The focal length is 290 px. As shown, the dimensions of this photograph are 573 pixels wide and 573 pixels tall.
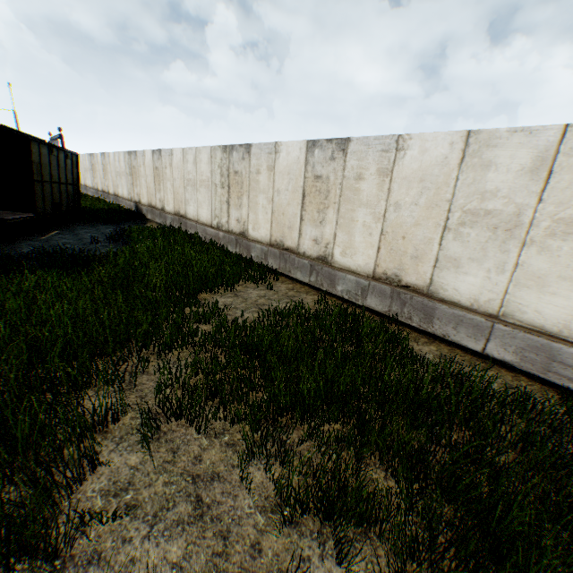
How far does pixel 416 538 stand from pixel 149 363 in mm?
3685

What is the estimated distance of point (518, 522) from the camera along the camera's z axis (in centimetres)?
250

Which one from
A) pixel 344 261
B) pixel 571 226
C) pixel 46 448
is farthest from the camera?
pixel 344 261

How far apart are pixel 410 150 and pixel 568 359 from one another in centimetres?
427

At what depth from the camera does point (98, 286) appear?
241 inches

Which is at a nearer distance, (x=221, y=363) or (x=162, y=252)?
(x=221, y=363)

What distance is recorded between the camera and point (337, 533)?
2.33m

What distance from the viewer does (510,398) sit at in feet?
13.2

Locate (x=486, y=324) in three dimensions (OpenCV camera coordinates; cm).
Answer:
(348, 66, 498)

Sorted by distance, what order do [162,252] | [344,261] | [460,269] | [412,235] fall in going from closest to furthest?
[460,269] → [412,235] → [344,261] → [162,252]

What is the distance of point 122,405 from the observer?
3346 mm

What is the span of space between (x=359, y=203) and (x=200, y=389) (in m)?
5.02

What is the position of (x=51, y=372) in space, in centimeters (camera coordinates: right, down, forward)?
(-294, 108, 359)

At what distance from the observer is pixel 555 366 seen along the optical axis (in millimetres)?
4402

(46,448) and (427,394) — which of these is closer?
(46,448)

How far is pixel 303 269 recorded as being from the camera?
8062mm

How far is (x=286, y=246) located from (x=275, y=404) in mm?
5700

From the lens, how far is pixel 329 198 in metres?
7.01

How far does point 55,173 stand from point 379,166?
15176mm

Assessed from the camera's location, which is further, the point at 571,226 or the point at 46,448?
the point at 571,226

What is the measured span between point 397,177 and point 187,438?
5.68m

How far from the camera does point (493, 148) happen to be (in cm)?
452

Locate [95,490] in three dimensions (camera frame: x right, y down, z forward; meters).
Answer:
(-1.73, 1.84, 2.59)
